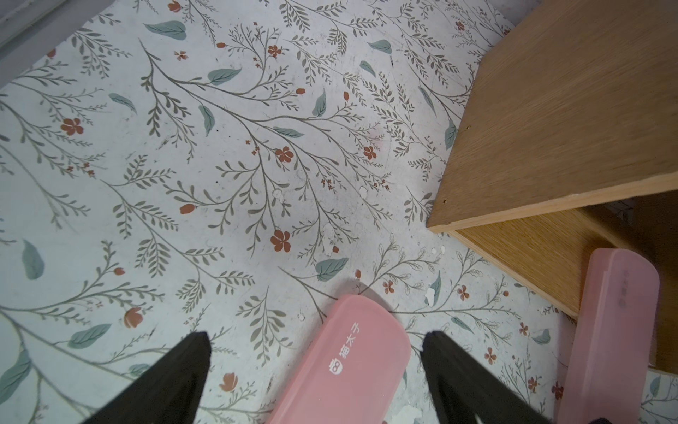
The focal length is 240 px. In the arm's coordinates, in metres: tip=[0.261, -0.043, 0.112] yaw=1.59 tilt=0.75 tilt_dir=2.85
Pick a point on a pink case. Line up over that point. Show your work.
Pink case: at (342, 387)
Spot straight below the gripper: (288, 306)
Offset right in the image ≈ 0.044 m
Offset up in the image ≈ -0.057 m
Image right, in the arm's axes = (cos(yaw), sin(yaw)) = (cos(1.59), sin(1.59)) = (-0.019, 1.000)
Image up, in the arm's axes = (-sin(yaw), cos(yaw)) = (-1.000, -0.019)
Move = offset right × image right + offset up × image up = 0.044 × (-0.019, 1.000) + (-0.057) × (-1.000, -0.019) = (0.056, 0.045) m
Goal = tip + move = (0.261, -0.043) + (0.056, 0.045) = (0.317, 0.002) m
Distance to move = √(0.056² + 0.045²) = 0.072 m
Lined up before moving (within 0.02 m)? 0.072 ≥ 0.02, so no
